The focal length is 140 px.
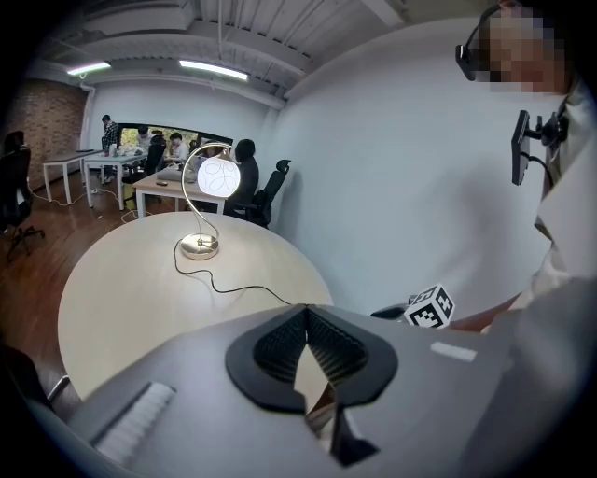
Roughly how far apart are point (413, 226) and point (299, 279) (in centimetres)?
59.5

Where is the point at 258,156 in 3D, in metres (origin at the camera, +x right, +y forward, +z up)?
(-1.024, 3.040, 1.930)

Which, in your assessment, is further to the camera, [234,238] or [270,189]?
[270,189]

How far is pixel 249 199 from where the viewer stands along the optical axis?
141.3 cm

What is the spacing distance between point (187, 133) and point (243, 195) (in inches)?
121.55

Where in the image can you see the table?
(122, 289)

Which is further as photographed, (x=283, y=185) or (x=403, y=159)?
(x=283, y=185)

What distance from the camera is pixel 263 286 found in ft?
1.564

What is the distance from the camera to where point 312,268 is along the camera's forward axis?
2.227 feet

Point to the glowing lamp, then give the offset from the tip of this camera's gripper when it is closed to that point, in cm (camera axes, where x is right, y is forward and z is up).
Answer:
[217, 177], offset (-24.2, 23.5, 21.9)

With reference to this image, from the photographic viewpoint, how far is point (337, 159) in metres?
1.060

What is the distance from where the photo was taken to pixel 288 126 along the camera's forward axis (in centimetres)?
202.3

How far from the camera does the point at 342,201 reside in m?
0.990

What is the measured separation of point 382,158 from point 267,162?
2.545 m

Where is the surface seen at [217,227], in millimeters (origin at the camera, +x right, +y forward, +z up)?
(-432, 666, 50)

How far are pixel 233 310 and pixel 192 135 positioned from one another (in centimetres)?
408.6

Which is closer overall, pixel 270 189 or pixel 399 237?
pixel 399 237

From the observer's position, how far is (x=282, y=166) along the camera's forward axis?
1.546 m

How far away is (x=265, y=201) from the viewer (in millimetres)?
1555
